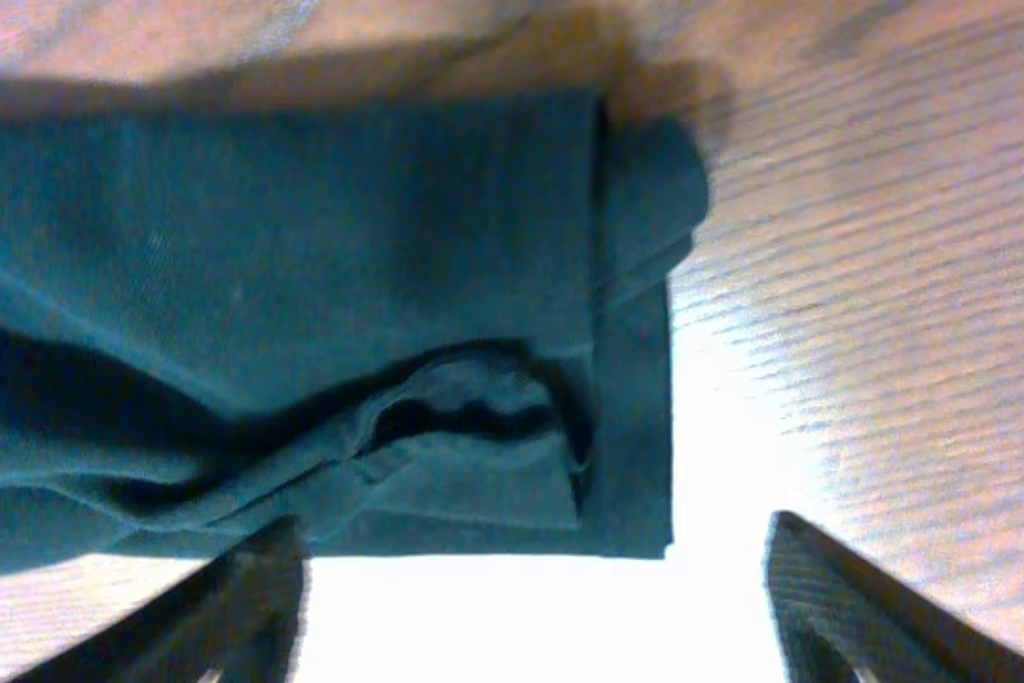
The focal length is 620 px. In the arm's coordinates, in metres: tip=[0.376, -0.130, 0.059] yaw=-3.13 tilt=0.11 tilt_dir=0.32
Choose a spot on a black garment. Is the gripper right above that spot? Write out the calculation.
Black garment: at (302, 313)
Going straight down, the gripper lands at: (558, 374)
Offset right in the image ≈ -0.058 m
Offset up in the image ≈ 0.017 m
Image right, in the arm's axes = (cos(yaw), sin(yaw)) = (cos(-3.13), sin(-3.13)) = (-1.000, -0.012)
Image up, in the arm's axes = (-sin(yaw), cos(yaw)) = (0.012, -1.000)
Move = offset right * image right + offset up * image up = -0.058 * (-1.000, -0.012) + 0.017 * (0.012, -1.000) = (0.058, -0.016) m
Goal = tip + move = (0.376, -0.130) + (0.058, -0.016) = (0.434, -0.146) m
Length of the move = sqrt(0.058^2 + (-0.016)^2) = 0.060 m
Lined up (within 0.02 m)? 0.060 >= 0.02, so no
